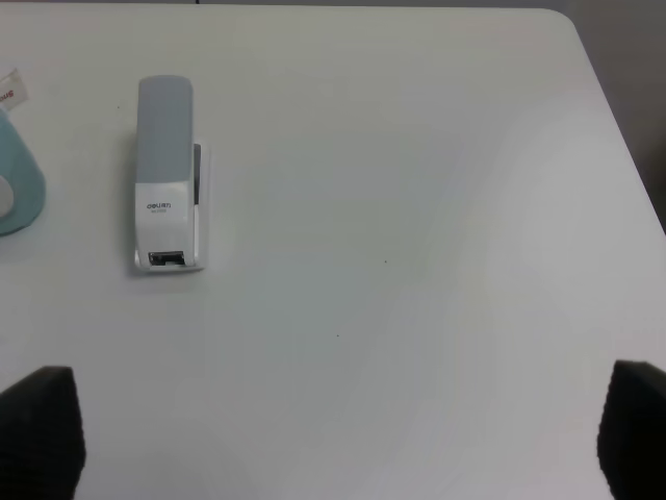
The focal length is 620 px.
In the actual world, the spot at <211, 372> is how far from the spot at <349, 410>? Round it. Don't use digits. Nine centimetres.
In the actual world, the spot at <161, 441> is how far from the spot at <180, 276>? Round it. Don't use digits. Twelve centimetres.
In the actual world, the spot at <228, 355> is how far from the spot at <631, 316>? Round it. Don't use digits. Twenty-eight centimetres.
